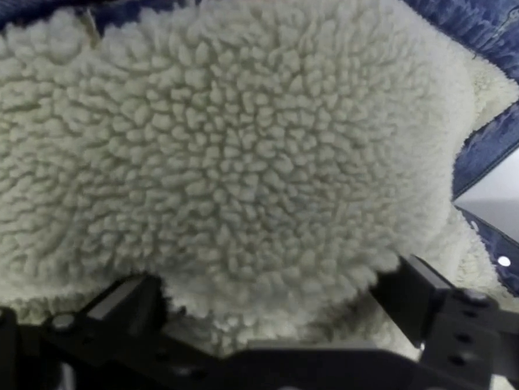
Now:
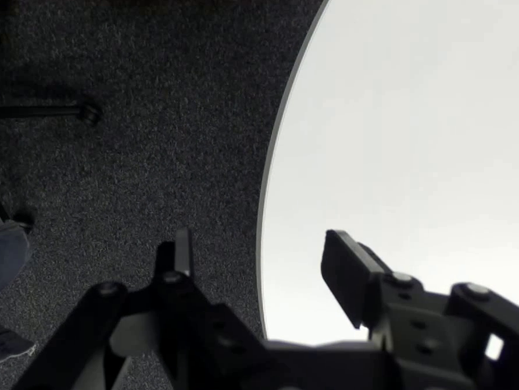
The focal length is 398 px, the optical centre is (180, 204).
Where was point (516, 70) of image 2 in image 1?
out of view
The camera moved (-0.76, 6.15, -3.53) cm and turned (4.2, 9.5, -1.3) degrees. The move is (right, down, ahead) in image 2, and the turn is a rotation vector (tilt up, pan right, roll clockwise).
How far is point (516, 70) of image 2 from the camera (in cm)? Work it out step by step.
In image 1: out of view, so can't triangulate
Depth ≈ 42.9 cm
